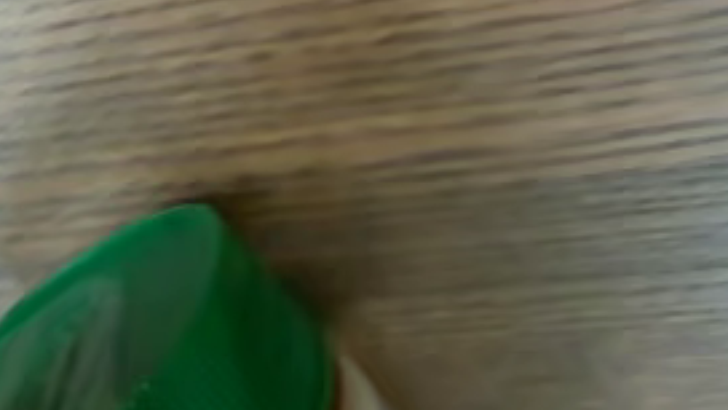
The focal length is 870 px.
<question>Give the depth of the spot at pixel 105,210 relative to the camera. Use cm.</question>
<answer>I'd say 13.9 cm.</answer>
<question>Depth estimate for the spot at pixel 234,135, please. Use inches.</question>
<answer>The camera is 5.3 in from the spot at pixel 234,135.</answer>
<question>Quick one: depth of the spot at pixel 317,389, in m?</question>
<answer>About 0.109 m.</answer>
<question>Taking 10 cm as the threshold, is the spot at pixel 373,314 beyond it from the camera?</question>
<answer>Yep</answer>
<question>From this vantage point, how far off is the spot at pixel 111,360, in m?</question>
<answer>About 0.102 m from the camera.</answer>
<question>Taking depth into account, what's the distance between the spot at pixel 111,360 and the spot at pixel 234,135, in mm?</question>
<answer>Straight line: 44 mm.</answer>
